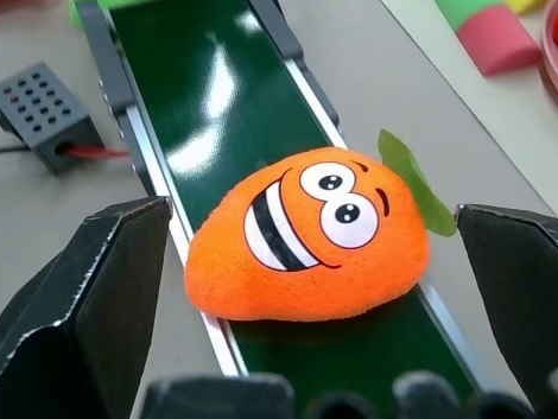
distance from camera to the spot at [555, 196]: 29.3 centimetres
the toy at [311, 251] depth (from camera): 17.1 centimetres
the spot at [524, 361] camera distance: 8.2 centimetres
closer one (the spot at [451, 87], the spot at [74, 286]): the spot at [74, 286]
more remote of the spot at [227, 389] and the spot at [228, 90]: the spot at [228, 90]
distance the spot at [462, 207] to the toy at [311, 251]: 7.7 centimetres
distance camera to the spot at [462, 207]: 10.1 centimetres
